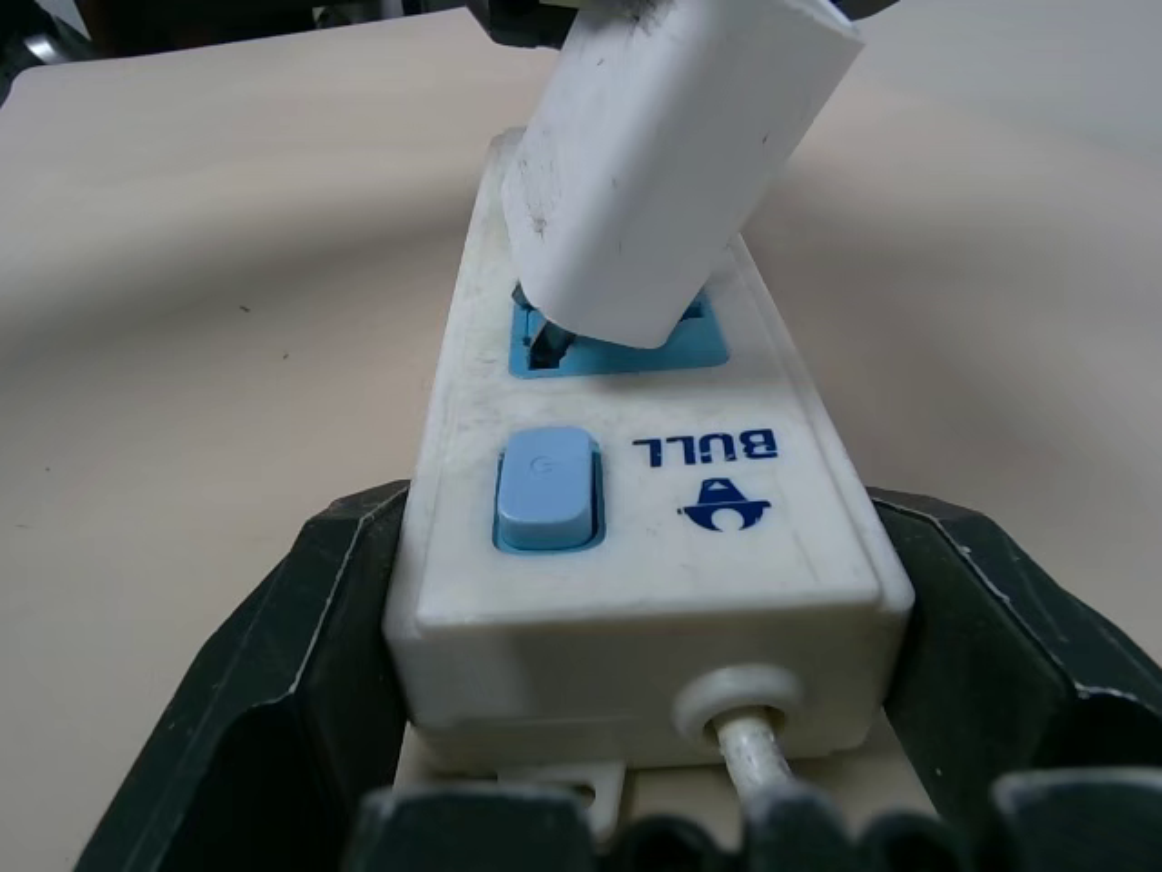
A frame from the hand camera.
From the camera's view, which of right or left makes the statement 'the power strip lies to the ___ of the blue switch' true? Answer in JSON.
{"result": "right"}

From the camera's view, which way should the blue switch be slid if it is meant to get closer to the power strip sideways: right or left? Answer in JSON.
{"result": "right"}

